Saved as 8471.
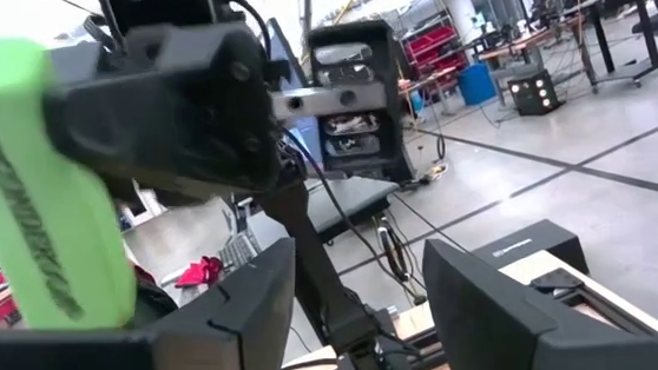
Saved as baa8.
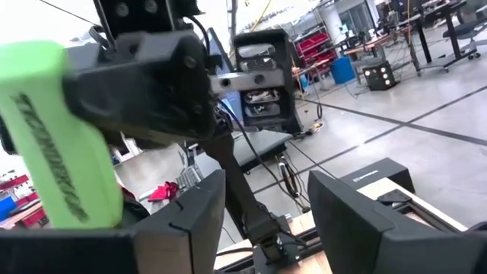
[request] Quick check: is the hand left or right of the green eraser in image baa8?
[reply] right
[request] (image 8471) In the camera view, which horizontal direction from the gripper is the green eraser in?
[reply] left
